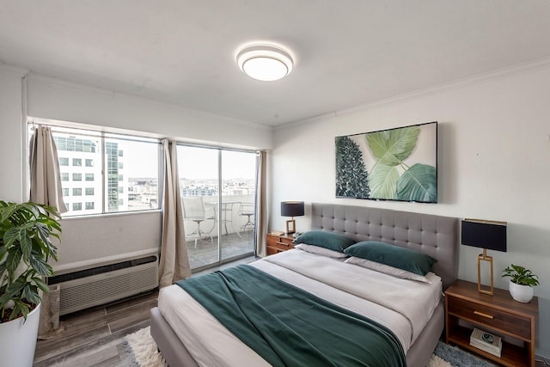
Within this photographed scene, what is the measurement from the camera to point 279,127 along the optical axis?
4418 millimetres

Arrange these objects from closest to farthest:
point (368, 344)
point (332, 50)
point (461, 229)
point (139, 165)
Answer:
point (368, 344) < point (332, 50) < point (461, 229) < point (139, 165)

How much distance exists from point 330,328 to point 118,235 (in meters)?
2.85

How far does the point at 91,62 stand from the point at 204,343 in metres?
2.48

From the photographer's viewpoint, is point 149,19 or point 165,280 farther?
point 165,280

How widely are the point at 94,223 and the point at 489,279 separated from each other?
14.4 feet

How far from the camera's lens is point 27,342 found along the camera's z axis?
5.63 feet

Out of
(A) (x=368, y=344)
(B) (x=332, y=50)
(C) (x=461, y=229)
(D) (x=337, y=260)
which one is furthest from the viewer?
(D) (x=337, y=260)

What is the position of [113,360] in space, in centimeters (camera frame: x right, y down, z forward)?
(-140, 154, 200)

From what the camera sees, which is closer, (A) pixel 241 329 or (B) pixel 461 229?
(A) pixel 241 329

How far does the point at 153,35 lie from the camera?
1661mm

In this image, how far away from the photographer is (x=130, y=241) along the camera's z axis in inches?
122

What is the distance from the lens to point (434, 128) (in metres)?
2.57

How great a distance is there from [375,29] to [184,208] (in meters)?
3.45

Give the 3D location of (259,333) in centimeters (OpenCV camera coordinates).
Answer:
(-10, 97, 149)

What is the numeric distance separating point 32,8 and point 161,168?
227 cm

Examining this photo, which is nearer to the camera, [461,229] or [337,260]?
[461,229]

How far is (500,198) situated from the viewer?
7.33 feet

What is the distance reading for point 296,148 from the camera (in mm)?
4133

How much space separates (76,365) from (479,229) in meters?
3.70

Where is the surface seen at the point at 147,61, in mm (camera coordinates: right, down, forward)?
(-1127, -1078, 2029)

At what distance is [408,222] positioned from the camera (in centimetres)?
274

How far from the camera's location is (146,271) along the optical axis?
3.12 m
